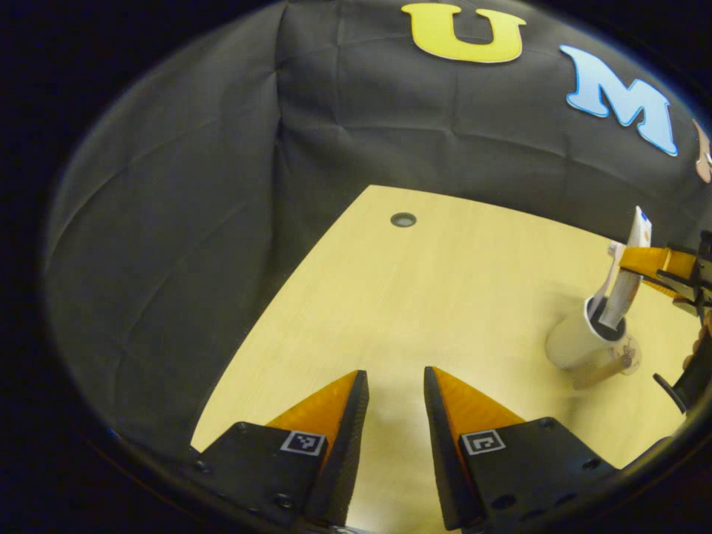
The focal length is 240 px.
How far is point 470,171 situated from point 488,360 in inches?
20.85

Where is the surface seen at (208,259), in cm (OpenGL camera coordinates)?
(-43.5, 2.6, -59.3)

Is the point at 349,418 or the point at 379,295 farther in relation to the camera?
the point at 379,295

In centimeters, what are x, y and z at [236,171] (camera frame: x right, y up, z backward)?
(-37.1, 32.1, -59.3)

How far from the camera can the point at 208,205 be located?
541mm

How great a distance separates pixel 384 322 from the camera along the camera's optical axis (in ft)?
1.071

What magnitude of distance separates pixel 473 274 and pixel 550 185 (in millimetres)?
403

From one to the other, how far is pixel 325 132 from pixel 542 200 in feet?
2.268

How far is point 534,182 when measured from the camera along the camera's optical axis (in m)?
0.446

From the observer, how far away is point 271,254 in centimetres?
85.8

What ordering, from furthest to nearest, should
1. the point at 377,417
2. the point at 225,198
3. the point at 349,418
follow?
the point at 225,198, the point at 377,417, the point at 349,418

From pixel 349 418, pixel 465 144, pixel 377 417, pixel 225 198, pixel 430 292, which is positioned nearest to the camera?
pixel 349 418

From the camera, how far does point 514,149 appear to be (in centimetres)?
42.2

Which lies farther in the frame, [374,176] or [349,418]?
[374,176]

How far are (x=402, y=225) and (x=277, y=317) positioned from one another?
1.061 feet

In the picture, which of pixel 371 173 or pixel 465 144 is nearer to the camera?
pixel 465 144

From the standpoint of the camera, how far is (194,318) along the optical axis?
0.568 m

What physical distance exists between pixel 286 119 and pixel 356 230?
584mm

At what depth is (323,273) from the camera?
1.364 feet

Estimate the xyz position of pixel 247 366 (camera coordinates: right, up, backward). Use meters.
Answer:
(-0.167, -0.164, -0.296)

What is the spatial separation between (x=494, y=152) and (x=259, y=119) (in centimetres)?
71.2

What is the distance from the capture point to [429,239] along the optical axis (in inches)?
17.47

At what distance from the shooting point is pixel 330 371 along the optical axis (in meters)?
0.281
